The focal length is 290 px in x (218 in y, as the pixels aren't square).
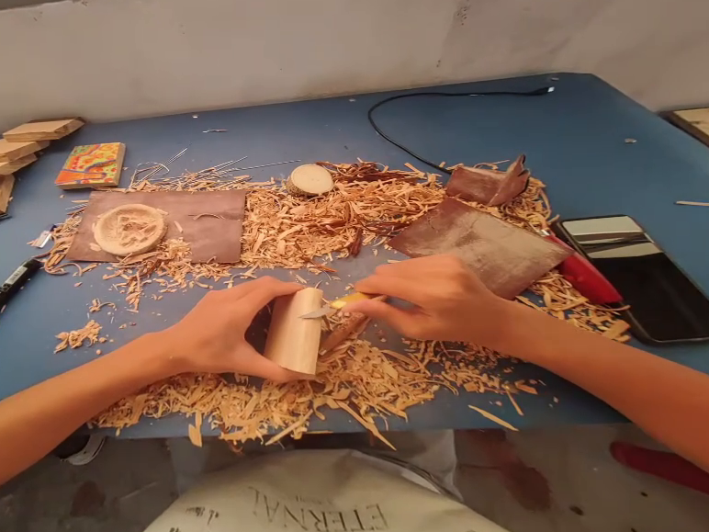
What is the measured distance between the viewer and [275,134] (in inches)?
16.67

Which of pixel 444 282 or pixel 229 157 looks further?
pixel 229 157

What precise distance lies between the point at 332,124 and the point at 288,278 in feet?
1.131

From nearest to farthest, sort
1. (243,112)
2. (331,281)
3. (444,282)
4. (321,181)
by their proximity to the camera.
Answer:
(444,282) → (331,281) → (321,181) → (243,112)

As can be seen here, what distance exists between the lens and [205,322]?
23.4cm

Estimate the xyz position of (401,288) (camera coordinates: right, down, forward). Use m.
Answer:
(0.032, 0.022, 0.250)

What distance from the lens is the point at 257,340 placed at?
298 mm

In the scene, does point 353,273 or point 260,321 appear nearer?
point 260,321

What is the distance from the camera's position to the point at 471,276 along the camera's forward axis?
0.857 ft

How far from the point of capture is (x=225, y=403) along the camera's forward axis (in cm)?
26.2

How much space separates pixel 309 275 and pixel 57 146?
51.9 centimetres

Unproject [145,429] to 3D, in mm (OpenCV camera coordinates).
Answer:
(-181, 198, 235)

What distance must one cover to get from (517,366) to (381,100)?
516 millimetres

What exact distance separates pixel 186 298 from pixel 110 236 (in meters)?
0.148

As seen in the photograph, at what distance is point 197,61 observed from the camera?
370 millimetres

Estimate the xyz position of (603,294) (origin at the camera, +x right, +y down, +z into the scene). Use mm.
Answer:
(216, 31, 375)

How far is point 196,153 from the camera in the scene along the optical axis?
1.241ft

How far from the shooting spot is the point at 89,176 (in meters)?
0.305

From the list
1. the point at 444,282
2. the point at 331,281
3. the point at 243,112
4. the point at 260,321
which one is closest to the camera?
the point at 444,282

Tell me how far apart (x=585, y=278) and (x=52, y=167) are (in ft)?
2.315

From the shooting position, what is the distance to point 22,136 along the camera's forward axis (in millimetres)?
282

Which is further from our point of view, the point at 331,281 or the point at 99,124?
the point at 99,124

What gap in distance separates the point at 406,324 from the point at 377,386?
95 millimetres
